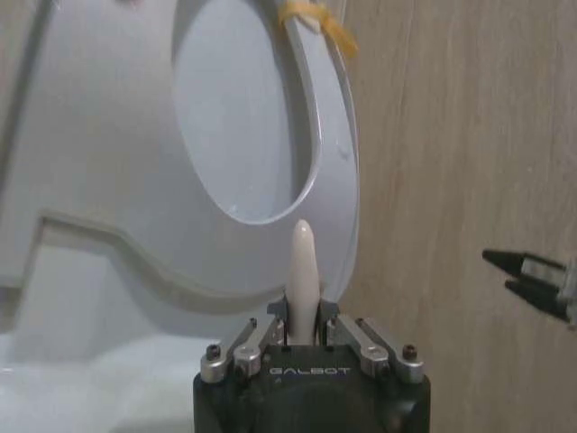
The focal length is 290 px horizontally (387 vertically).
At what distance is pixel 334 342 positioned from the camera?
0.542 feet

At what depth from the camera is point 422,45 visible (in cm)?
72.6

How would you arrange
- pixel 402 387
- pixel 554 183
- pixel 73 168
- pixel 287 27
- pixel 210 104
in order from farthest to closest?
1. pixel 554 183
2. pixel 287 27
3. pixel 210 104
4. pixel 73 168
5. pixel 402 387

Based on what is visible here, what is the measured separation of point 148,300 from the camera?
0.970 feet

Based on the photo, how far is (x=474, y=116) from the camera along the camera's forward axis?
610 millimetres

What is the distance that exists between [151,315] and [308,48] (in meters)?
0.334

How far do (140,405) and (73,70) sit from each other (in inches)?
8.45

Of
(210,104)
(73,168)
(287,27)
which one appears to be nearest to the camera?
(73,168)

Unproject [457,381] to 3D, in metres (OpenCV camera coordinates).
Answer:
(0.312, 0.225, 0.550)

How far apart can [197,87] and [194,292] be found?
0.183 m

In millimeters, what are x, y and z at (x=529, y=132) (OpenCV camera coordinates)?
(439, -124, 538)

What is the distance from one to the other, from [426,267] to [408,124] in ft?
0.874

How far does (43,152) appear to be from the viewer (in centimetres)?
21.5

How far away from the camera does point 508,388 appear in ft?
1.622

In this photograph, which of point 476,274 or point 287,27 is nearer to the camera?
point 287,27

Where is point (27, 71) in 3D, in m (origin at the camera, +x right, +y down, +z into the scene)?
(-0.184, -0.078, 0.203)

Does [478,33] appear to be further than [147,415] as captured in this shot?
Yes

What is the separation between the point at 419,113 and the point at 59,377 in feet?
2.412

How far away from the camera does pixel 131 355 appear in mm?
281

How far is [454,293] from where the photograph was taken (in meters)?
0.579

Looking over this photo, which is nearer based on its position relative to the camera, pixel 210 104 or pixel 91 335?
pixel 91 335

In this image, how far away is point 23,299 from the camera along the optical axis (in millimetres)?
226

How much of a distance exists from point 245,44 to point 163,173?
211mm
